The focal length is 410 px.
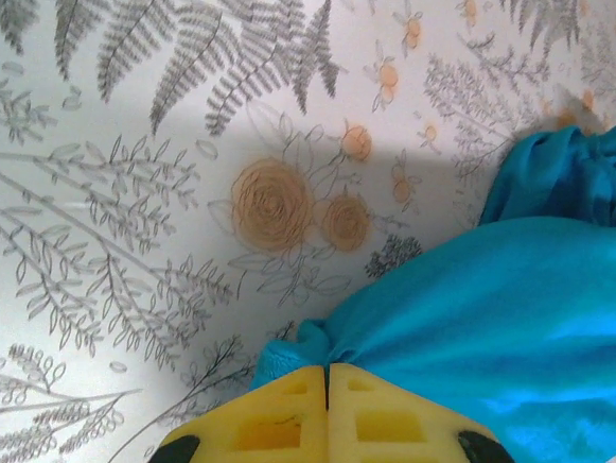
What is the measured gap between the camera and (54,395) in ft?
0.431

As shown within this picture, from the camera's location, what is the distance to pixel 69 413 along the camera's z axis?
0.134 metres

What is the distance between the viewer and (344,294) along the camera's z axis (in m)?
0.200

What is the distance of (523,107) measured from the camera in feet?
0.975

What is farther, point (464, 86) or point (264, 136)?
point (464, 86)

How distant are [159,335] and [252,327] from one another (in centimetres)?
3.8

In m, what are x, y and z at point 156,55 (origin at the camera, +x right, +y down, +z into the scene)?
(-0.054, -0.063, 0.149)

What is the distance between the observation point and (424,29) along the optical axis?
0.233 m

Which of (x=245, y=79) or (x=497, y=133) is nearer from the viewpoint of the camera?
(x=245, y=79)

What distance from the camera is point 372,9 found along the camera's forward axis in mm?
210

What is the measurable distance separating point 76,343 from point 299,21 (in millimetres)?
156

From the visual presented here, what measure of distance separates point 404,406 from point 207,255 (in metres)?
0.107

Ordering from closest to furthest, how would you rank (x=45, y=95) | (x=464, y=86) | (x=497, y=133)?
1. (x=45, y=95)
2. (x=464, y=86)
3. (x=497, y=133)

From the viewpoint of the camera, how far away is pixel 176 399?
15.3cm

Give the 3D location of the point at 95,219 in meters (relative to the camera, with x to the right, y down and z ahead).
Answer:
(-0.070, -0.004, 0.138)

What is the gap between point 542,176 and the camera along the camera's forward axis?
269 millimetres

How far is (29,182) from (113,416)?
3.22 inches
